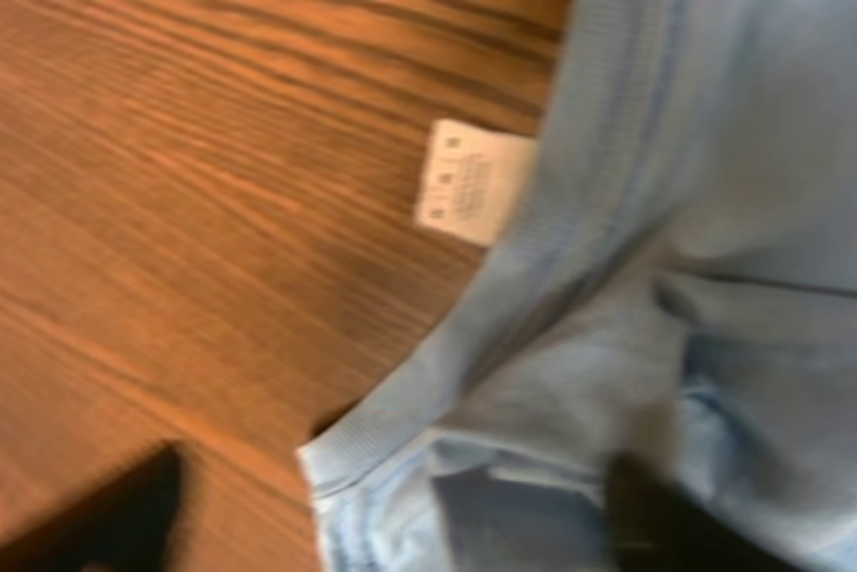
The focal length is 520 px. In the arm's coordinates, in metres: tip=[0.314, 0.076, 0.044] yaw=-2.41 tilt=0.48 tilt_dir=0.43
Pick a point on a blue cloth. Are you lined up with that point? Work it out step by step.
Blue cloth: pixel (672, 328)
Going straight down, the gripper lands at: (475, 364)
Gap right in the image ≈ 0.043 m
Gap up in the image ≈ 0.021 m
Image right, in the arm's axes = (cos(yaw), sin(yaw)) = (cos(-2.41), sin(-2.41)) = (-0.744, -0.668)
Image up, in the arm's axes = (-sin(yaw), cos(yaw)) = (0.668, -0.744)
Move = gap right × image right + gap up × image up = 0.043 × (-0.744, -0.668) + 0.021 × (0.668, -0.744) = (-0.018, -0.044) m
Target = tip + move = (0.314, 0.076) + (-0.018, -0.044) = (0.296, 0.032) m
Distance to move = √((-0.018)² + (-0.044)²) = 0.048 m
Lined up (within 0.02 m)? 0.048 ≥ 0.02, so no
